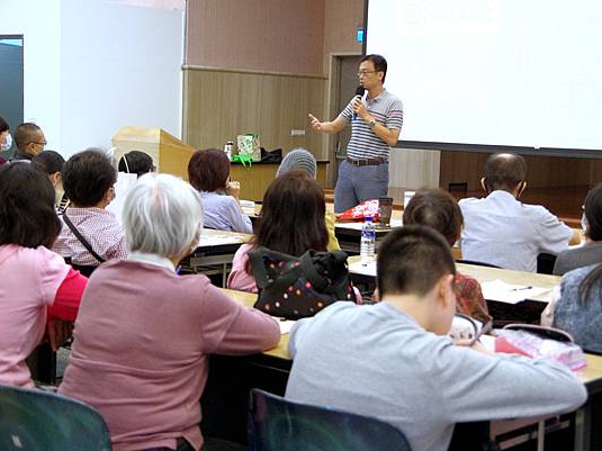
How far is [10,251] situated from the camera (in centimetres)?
276

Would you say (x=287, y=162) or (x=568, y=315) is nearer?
(x=568, y=315)

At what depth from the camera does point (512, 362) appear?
76.4 inches

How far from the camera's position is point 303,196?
326cm

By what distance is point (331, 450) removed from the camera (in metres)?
2.01

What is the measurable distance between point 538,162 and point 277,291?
1021 centimetres

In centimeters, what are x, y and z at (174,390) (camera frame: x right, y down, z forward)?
(-31, 41, 234)

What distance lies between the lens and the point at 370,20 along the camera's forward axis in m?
9.22

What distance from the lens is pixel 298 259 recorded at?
2883 mm

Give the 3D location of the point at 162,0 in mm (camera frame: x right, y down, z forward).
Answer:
(-1436, -2335, 9845)

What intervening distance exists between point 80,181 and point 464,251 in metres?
2.01

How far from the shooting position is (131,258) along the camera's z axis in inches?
95.1

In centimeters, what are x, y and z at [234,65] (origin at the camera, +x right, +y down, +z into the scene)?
(-79, -191, 1133)

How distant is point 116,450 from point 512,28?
271 inches

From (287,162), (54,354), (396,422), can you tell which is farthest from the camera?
(287,162)

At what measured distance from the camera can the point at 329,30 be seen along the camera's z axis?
1255cm

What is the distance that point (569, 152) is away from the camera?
8.03 metres

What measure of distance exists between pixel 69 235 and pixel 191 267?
1068 millimetres

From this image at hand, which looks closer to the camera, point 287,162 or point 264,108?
point 287,162

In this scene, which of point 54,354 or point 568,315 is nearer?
point 568,315

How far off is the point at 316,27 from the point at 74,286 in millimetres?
10138

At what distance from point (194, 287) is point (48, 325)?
0.93 meters

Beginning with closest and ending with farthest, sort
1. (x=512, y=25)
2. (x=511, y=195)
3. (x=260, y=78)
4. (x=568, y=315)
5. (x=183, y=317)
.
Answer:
1. (x=183, y=317)
2. (x=568, y=315)
3. (x=511, y=195)
4. (x=512, y=25)
5. (x=260, y=78)
